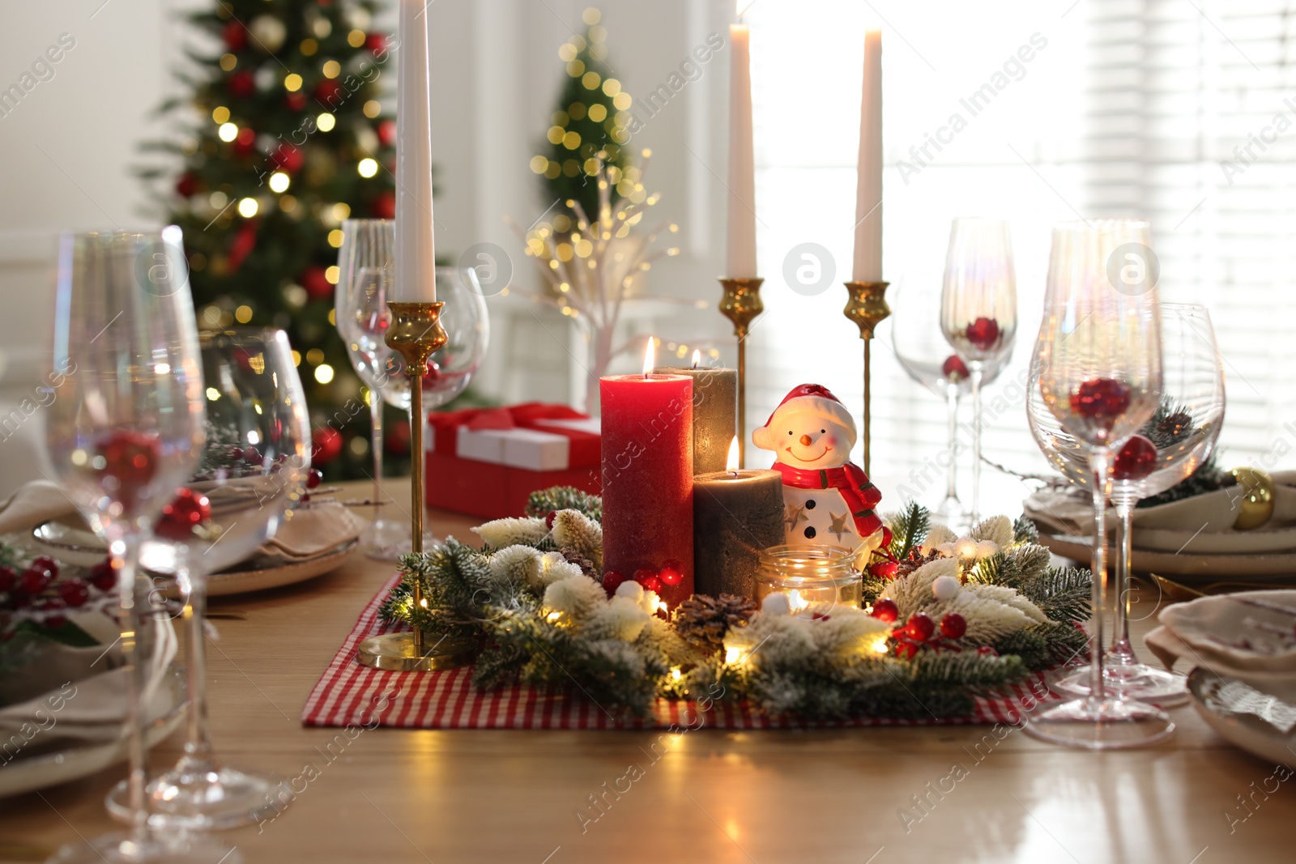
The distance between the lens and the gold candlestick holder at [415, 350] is 34.6 inches.
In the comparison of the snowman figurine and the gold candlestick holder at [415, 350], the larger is the gold candlestick holder.
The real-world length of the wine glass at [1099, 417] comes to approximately 9.3 inches.
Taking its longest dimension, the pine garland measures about 12.9 inches.
